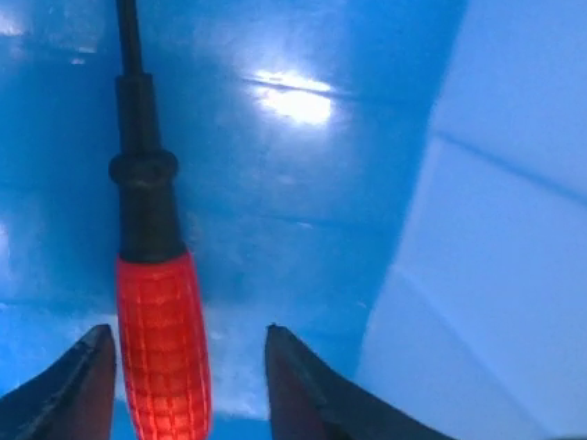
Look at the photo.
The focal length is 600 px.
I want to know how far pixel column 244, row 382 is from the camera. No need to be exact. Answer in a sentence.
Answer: It's 18 cm away.
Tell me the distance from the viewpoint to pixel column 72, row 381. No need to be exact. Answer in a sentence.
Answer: Pixel column 72, row 381 sits about 10 cm away.
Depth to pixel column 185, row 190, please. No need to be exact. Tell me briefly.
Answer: 15 cm, roughly.
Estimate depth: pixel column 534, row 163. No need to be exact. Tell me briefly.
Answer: Depth: 13 cm.
